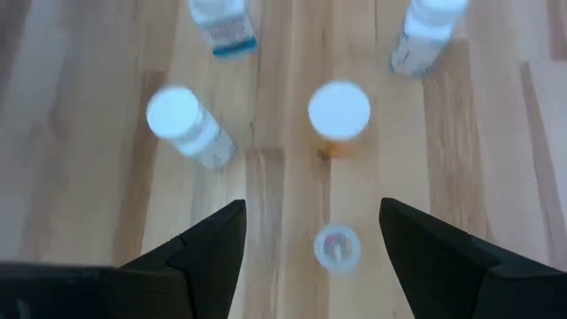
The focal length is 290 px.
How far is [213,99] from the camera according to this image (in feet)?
0.980

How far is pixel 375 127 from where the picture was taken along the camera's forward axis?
274 mm

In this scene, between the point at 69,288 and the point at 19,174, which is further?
the point at 19,174

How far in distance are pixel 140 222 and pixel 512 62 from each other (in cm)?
39.2

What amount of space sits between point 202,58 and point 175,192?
148mm

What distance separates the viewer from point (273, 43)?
0.307m

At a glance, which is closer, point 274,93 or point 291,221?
point 291,221

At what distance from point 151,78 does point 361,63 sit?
0.739ft

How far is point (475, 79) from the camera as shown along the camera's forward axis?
0.275m

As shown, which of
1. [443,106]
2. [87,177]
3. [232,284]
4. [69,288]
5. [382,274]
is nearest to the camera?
[69,288]

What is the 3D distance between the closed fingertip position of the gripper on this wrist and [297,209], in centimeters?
15.6

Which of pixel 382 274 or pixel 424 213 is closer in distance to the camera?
pixel 424 213

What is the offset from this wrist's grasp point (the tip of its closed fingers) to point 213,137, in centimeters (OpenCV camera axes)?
(-6.7, -3.9, 11.6)

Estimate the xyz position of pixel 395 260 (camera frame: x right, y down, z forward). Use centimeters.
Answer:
(3.6, 3.2, 9.4)

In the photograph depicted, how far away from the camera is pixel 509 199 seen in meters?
0.247

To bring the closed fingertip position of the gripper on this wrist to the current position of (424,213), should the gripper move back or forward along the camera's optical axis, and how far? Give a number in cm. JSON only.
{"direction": "back", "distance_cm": 2.0}

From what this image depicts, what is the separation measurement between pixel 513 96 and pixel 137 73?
38.3cm

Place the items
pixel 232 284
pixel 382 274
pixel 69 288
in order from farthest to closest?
pixel 382 274
pixel 232 284
pixel 69 288

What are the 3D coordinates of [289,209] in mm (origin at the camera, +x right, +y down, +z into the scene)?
(3, 43, 265)

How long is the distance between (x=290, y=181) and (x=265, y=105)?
8.2 centimetres

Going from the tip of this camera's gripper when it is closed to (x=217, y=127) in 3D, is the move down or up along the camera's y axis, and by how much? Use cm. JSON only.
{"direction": "up", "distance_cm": 4.7}

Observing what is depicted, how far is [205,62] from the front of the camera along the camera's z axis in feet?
1.017

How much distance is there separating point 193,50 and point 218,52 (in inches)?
1.56

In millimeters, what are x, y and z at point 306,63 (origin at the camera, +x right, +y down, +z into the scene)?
(21, -103, 297)

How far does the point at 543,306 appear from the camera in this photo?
45 millimetres

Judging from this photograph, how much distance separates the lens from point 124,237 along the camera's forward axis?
27.4 centimetres

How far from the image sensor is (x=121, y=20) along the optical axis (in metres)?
0.335
